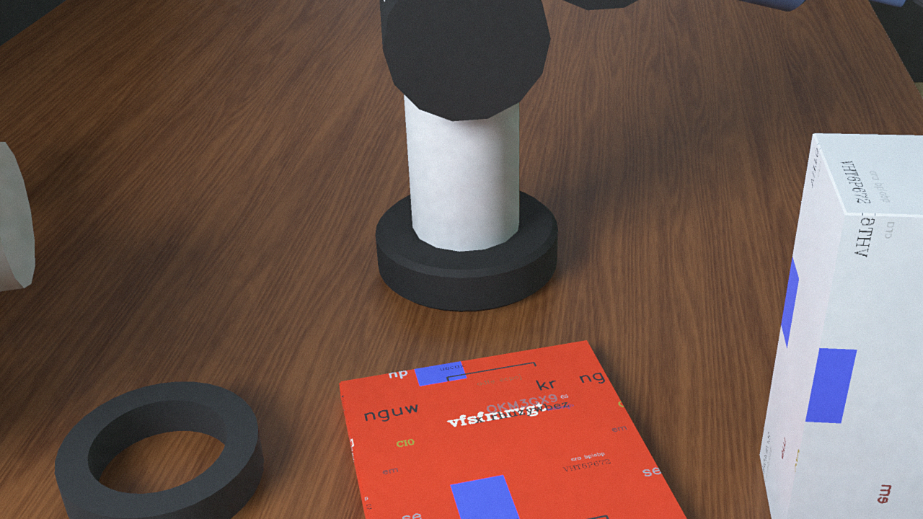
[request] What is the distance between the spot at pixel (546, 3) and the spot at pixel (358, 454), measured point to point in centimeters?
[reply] 81.6 centimeters
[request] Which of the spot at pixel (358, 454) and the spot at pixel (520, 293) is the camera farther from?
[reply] the spot at pixel (520, 293)
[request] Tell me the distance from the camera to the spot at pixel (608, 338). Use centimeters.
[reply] 68.8 centimeters
